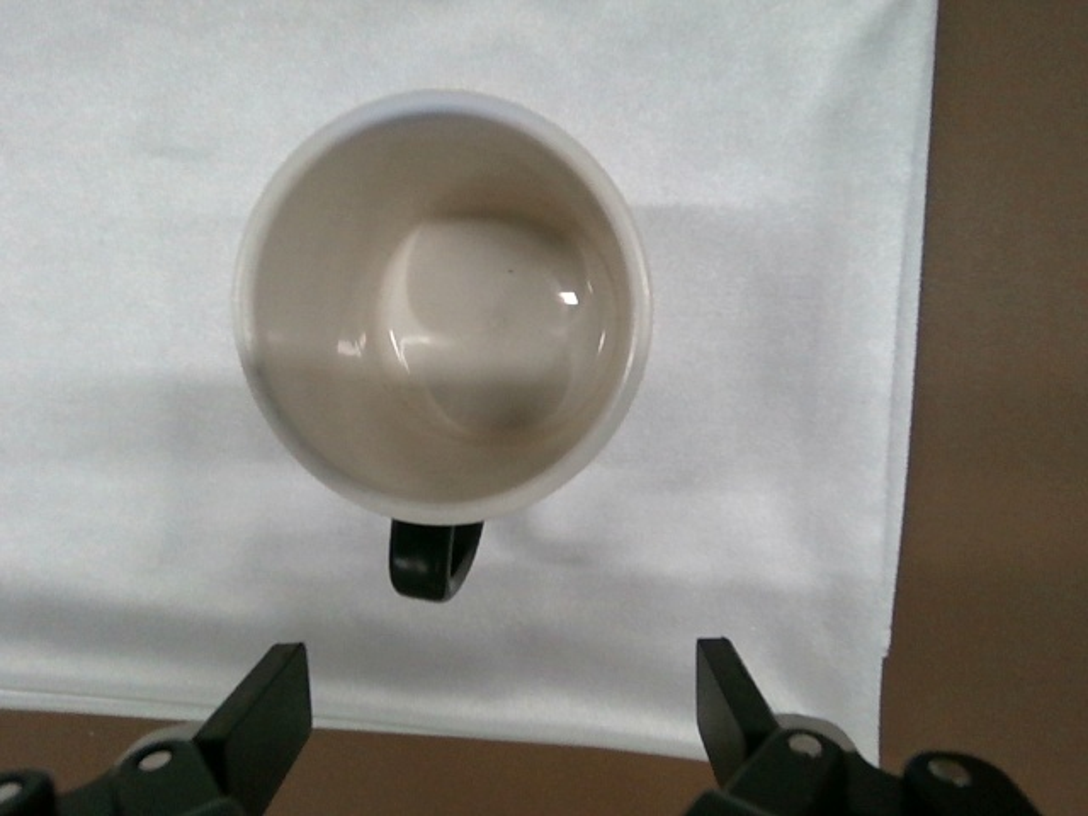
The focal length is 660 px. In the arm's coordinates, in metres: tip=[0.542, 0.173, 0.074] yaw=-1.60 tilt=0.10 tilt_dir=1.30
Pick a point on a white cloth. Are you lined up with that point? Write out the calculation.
White cloth: pixel (172, 544)
Spot straight below the gripper: (533, 564)
Offset right in the picture ~ -0.134 m
Offset up in the picture ~ 0.005 m
Picture right, in the arm's axes = (cos(yaw), sin(yaw)) = (cos(-1.60), sin(-1.60)) = (-0.029, -1.000)
Picture up, in the arm's axes = (-sin(yaw), cos(yaw)) = (1.000, -0.029)
Move = offset right * picture right + offset up * picture up = -0.134 * (-0.029, -1.000) + 0.005 * (1.000, -0.029) = (0.009, 0.134) m
Goal = tip + move = (0.542, 0.173) + (0.009, 0.134) = (0.551, 0.307) m
Length of the move = sqrt(0.009**2 + 0.134**2) = 0.134 m
Lined up (within 0.02 m)? 0.134 >= 0.02, so no
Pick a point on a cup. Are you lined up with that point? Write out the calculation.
Cup: pixel (444, 284)
Spot straight below the gripper: (533, 564)
Offset right in the picture ~ -0.030 m
Offset up in the picture ~ 0.097 m
Picture right, in the arm's axes = (cos(yaw), sin(yaw)) = (cos(-1.60), sin(-1.60)) = (-0.029, -1.000)
Picture up, in the arm's axes = (-sin(yaw), cos(yaw)) = (1.000, -0.029)
Move = offset right * picture right + offset up * picture up = -0.030 * (-0.029, -1.000) + 0.097 * (1.000, -0.029) = (0.098, 0.027) m
Goal = tip + move = (0.542, 0.173) + (0.098, 0.027) = (0.640, 0.200) m
Length of the move = sqrt(0.098**2 + 0.027**2) = 0.102 m
Lined up (within 0.02 m)? 0.102 >= 0.02, so no
